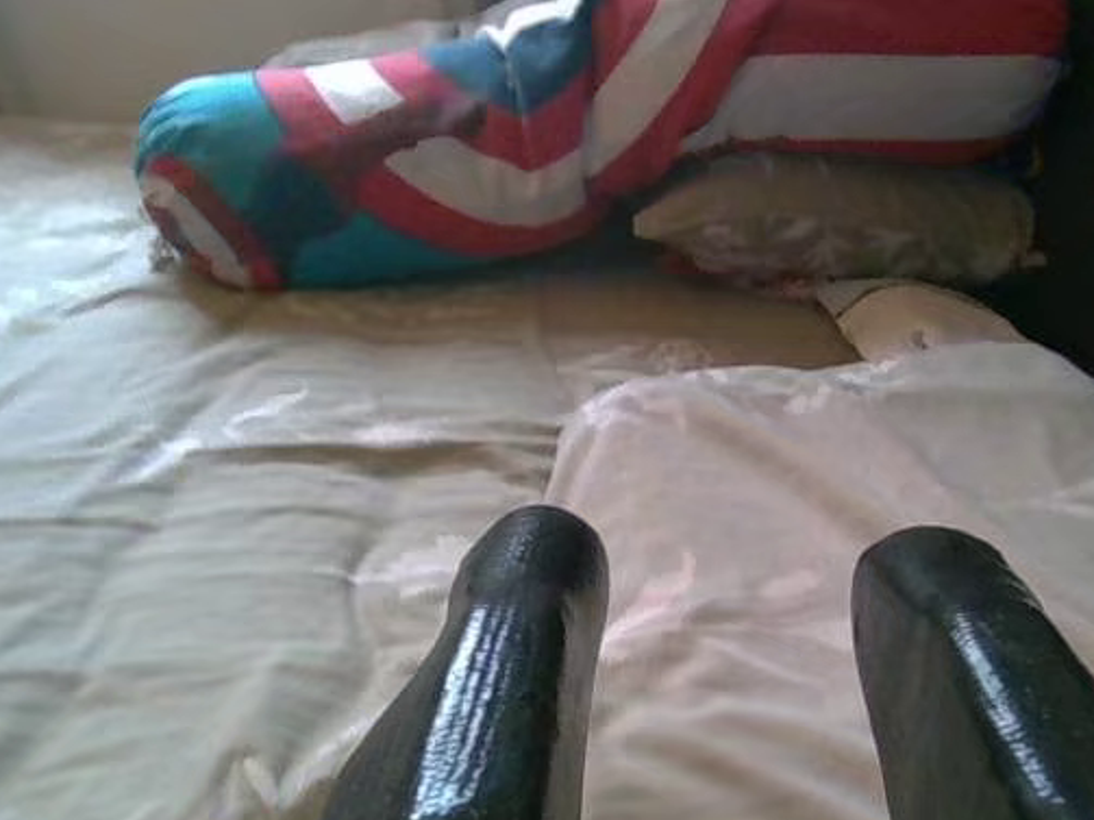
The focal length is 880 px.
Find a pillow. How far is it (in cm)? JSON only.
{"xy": [755, 218], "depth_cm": 85.0}
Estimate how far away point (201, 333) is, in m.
0.77
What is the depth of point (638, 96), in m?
0.78
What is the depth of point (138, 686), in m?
0.45
